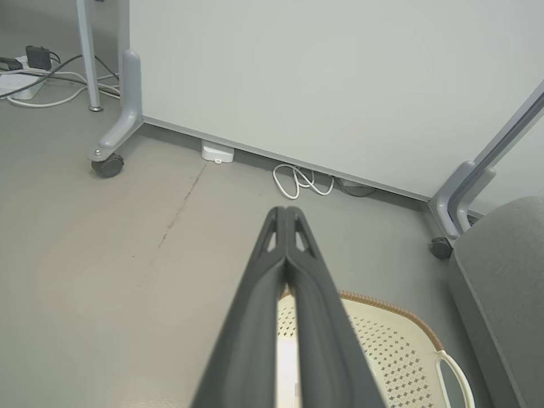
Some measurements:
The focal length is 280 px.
Query: Would you say the spot at pixel (x=468, y=20) is behind the spot at pixel (x=1, y=324), depth-wise, from the camera's view?
Result: Yes.
Query: Depth estimate for the spot at pixel (x=419, y=254), please. (Unit: centimetres)
Result: 77.4
Query: At what distance from the camera does the spot at pixel (x=444, y=39) appear (centimetres)?
Result: 55.9
Query: delta depth the spot at pixel (x=220, y=112) vs the spot at pixel (x=165, y=340) (centimetres)?
Result: 26.7
